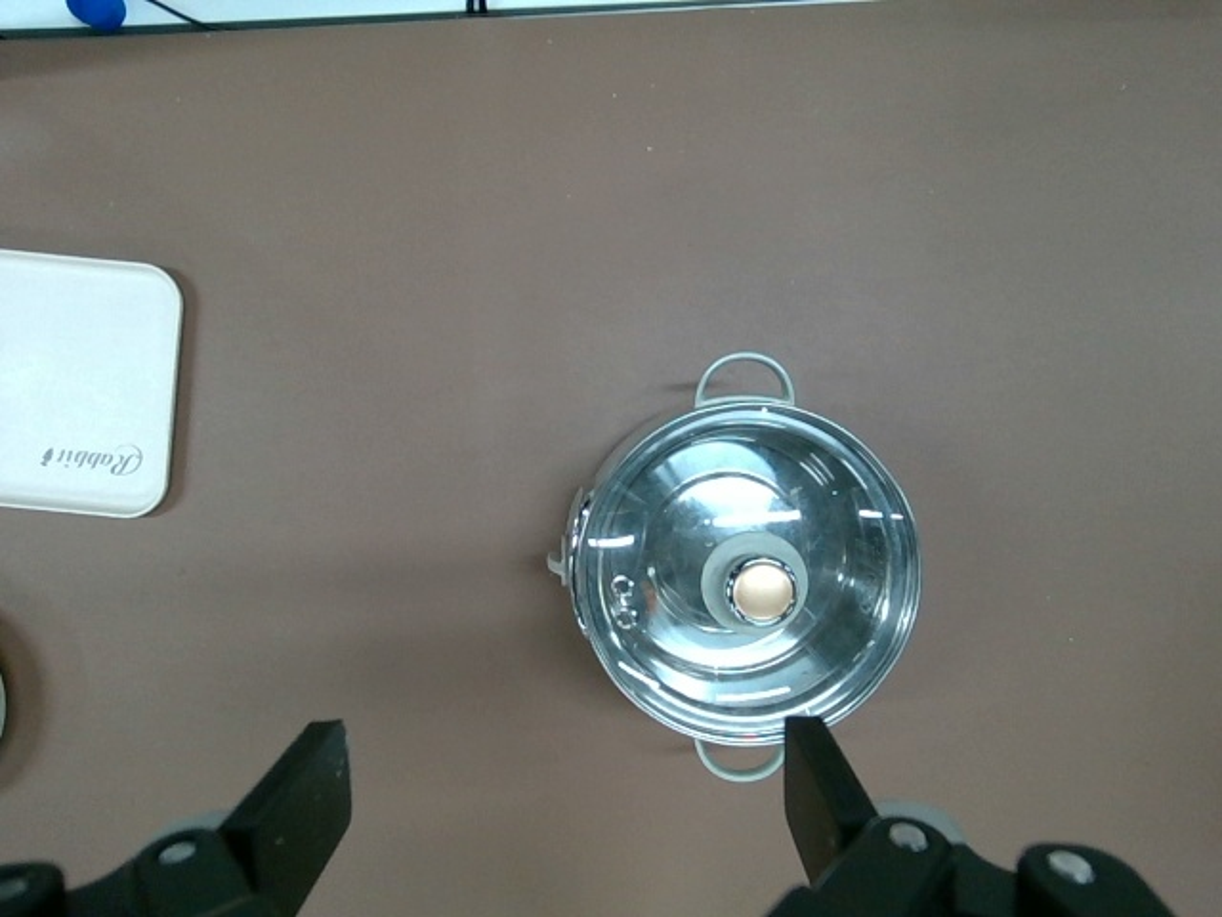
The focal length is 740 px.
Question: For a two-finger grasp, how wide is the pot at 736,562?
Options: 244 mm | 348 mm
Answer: 244 mm

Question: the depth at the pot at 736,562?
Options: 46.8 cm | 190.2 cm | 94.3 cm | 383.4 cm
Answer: 46.8 cm

